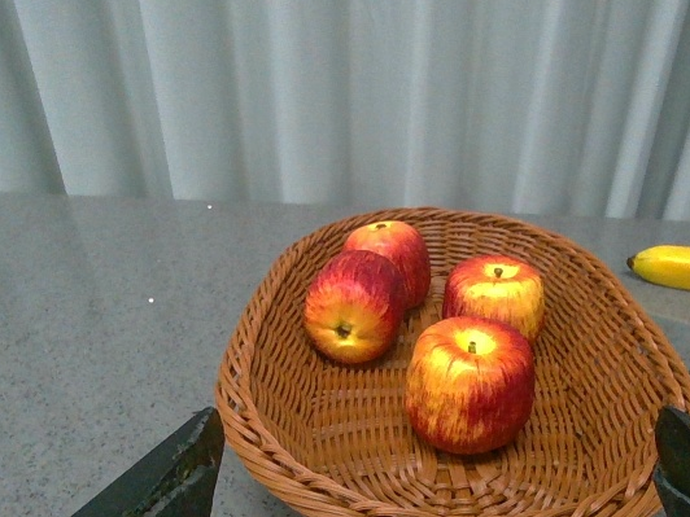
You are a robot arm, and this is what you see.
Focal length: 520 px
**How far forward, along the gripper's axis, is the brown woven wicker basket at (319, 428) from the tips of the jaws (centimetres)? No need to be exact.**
15 centimetres from the fingertips.

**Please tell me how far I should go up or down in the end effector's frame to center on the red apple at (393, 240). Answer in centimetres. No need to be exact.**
The gripper's vertical error to the red apple at (393, 240), expressed in its own frame, is 8 centimetres down.

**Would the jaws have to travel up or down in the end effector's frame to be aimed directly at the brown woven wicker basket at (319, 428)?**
In the gripper's frame, pointing straight at the brown woven wicker basket at (319, 428) requires the gripper to move down.

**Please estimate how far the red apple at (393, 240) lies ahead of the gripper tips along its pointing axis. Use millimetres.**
Approx. 271 millimetres.

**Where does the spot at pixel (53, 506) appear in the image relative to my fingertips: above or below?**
The spot at pixel (53, 506) appears below the fingertips in the image.

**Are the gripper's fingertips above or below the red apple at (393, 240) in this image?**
In the image, the gripper's fingertips are below the red apple at (393, 240).

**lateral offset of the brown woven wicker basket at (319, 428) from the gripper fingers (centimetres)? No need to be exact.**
5 centimetres left to line up with the brown woven wicker basket at (319, 428).

